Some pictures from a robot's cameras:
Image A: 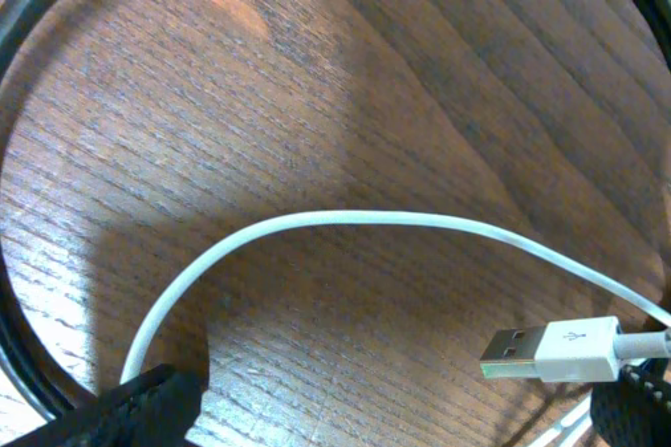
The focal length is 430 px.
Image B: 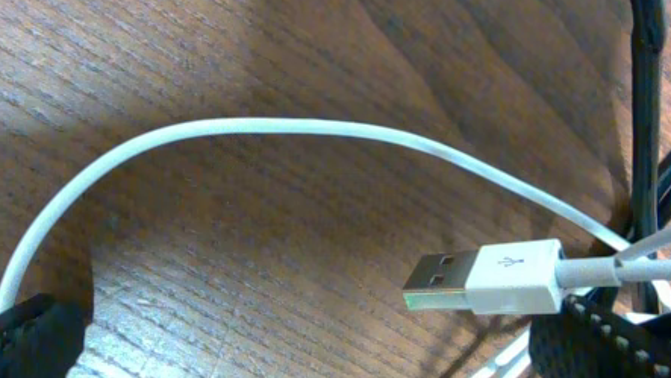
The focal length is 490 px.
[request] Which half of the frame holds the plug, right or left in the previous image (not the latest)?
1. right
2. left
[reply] 1
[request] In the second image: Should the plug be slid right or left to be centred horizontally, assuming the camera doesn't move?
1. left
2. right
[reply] 1
